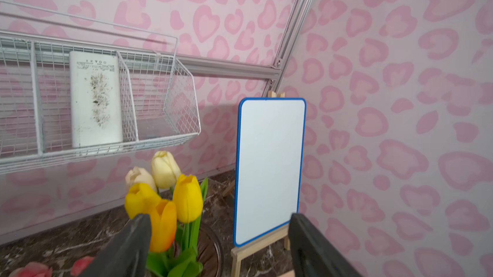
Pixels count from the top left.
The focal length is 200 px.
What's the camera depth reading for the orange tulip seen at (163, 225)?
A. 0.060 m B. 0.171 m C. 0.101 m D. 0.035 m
B.

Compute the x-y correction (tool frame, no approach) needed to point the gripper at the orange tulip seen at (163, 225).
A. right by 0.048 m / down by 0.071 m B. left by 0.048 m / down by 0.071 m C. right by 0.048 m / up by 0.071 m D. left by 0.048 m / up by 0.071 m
B.

